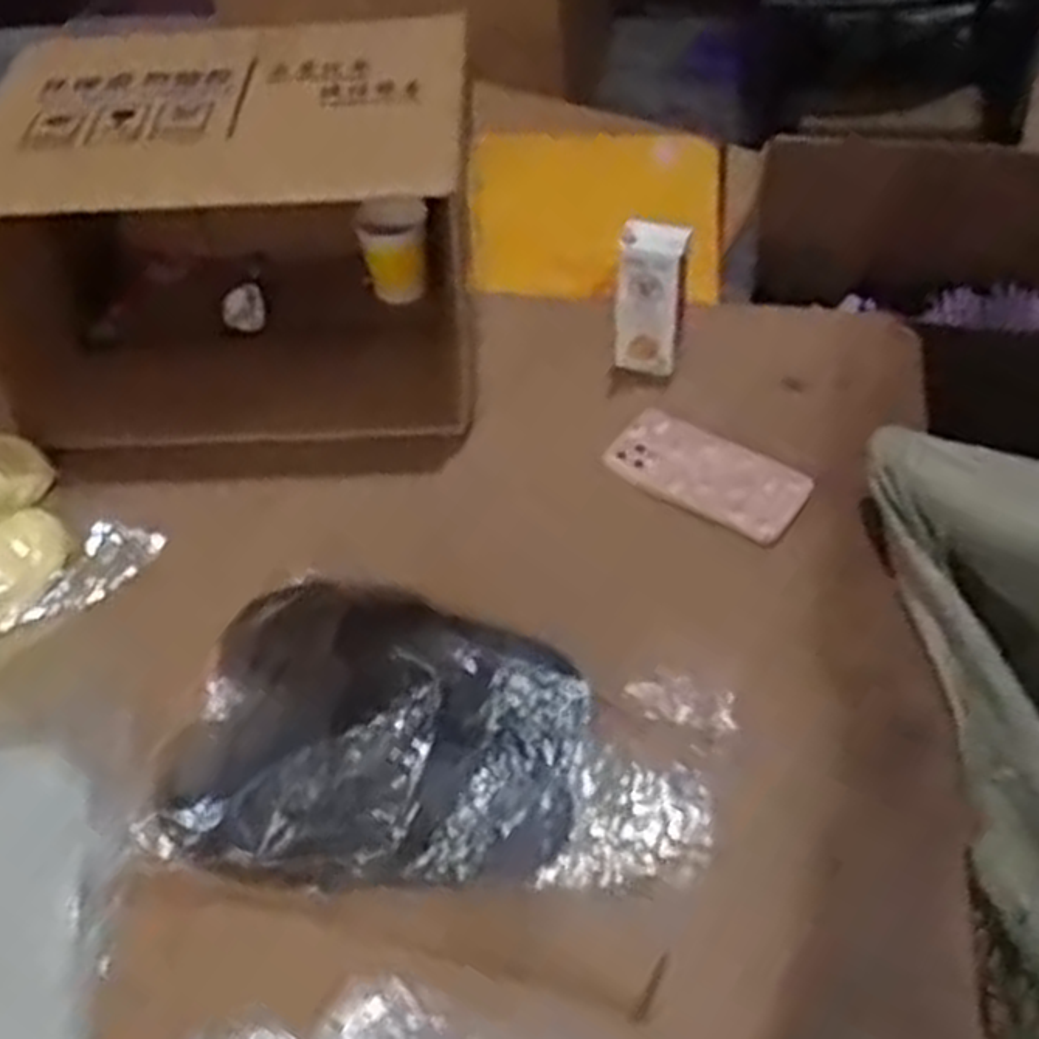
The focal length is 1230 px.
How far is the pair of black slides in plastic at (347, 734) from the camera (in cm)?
79.7
